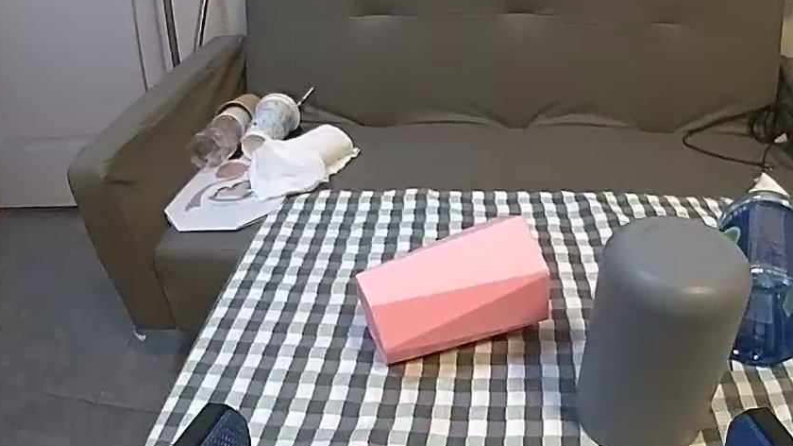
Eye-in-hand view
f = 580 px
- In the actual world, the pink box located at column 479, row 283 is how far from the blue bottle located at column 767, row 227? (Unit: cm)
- About 18.2 centimetres
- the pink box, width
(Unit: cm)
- About 5.8 centimetres
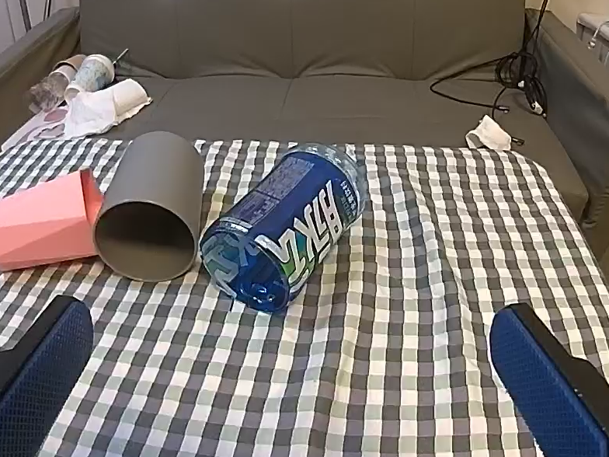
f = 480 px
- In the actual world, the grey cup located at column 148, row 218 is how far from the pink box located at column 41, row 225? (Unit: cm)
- About 8.1 centimetres
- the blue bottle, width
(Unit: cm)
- About 5.9 centimetres
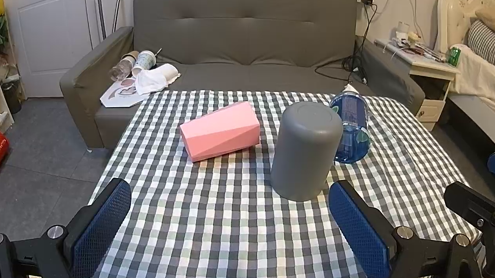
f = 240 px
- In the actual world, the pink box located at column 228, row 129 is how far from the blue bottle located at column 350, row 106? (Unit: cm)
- About 18.5 centimetres
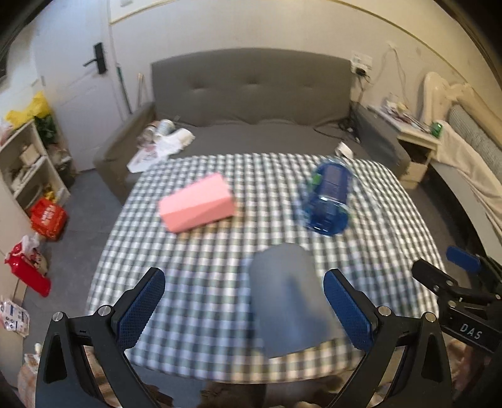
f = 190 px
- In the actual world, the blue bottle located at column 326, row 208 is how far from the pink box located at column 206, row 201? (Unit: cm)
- About 15.0 centimetres
